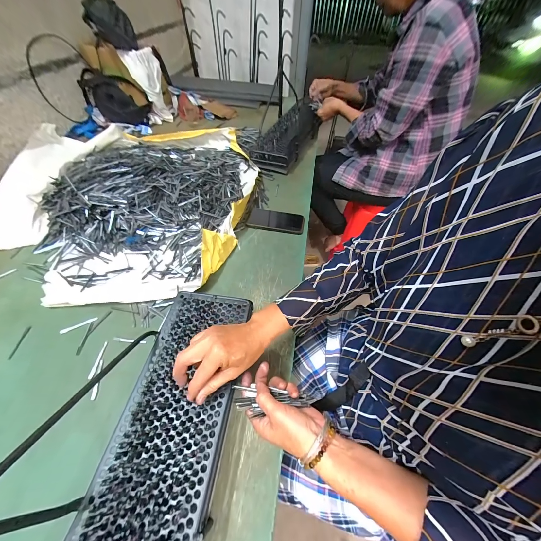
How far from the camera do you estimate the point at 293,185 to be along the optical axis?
0.799 m

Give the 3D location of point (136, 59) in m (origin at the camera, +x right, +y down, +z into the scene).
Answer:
(-0.562, -0.885, 0.954)

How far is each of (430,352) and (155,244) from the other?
608mm

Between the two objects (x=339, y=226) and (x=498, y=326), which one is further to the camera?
(x=339, y=226)

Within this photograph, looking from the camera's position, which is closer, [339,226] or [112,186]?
[112,186]

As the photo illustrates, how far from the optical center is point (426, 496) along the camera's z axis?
0.239m

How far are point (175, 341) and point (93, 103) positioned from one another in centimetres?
131.3

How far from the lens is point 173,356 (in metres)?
0.368

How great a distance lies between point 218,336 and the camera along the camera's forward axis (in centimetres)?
30.9

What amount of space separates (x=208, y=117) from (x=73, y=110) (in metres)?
0.586

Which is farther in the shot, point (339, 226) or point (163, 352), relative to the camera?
point (339, 226)

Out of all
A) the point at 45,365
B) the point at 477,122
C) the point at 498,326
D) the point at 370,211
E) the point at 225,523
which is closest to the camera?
the point at 498,326

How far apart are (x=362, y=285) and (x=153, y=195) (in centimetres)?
64.0

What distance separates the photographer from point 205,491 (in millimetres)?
275

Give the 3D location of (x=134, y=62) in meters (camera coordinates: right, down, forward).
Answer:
(-0.571, -0.870, 0.953)

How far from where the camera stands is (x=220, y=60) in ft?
5.689

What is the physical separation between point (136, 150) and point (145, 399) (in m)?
0.777

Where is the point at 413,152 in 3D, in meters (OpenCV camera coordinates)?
(0.467, -0.387, 0.745)

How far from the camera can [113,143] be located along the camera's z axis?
0.831 meters

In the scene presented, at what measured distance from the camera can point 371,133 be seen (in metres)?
0.807

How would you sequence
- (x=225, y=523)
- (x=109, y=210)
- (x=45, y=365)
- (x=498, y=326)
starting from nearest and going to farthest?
(x=498, y=326) → (x=225, y=523) → (x=45, y=365) → (x=109, y=210)

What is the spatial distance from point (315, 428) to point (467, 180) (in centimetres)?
31.3

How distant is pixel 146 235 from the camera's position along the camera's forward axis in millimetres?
602
